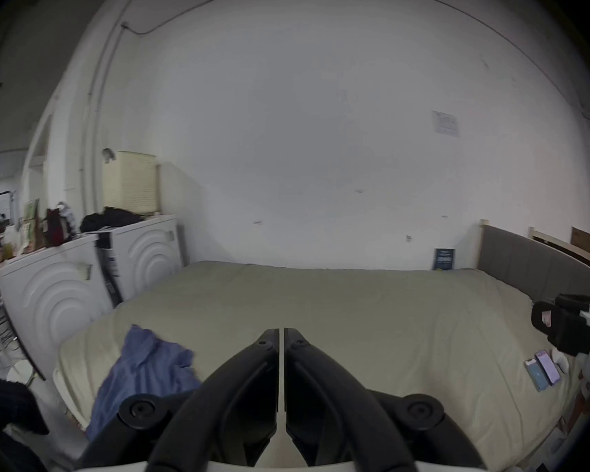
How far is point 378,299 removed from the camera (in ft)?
2.557

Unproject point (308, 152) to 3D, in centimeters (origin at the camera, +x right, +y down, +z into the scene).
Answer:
(8.8, -52.2, 116.0)

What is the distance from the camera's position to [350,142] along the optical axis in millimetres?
1094

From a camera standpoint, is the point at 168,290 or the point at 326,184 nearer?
the point at 168,290

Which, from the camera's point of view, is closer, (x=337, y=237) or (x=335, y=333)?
(x=335, y=333)

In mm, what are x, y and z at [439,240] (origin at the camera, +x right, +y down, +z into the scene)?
(962, 19, 1079)

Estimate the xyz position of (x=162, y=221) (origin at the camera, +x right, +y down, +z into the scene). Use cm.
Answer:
(-80.0, -9.6, 100.9)

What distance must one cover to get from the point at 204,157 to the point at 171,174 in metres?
0.321

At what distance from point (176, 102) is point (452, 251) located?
2471mm

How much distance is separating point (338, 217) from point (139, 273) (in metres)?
1.214

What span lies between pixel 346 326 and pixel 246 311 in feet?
1.242

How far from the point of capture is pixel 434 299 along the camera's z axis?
733 mm

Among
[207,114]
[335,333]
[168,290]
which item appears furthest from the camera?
[207,114]

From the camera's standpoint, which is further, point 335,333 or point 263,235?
point 263,235

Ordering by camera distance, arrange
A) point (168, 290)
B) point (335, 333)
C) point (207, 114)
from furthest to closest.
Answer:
point (207, 114) → point (168, 290) → point (335, 333)

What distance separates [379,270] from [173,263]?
51.62 inches

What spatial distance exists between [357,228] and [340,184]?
29.5cm

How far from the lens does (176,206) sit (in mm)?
1452

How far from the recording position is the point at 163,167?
1231 millimetres

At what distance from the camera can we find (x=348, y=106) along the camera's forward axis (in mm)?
1046

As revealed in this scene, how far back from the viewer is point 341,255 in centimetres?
124.1

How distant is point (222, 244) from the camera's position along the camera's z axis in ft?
4.645

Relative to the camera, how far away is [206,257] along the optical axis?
58.03 inches
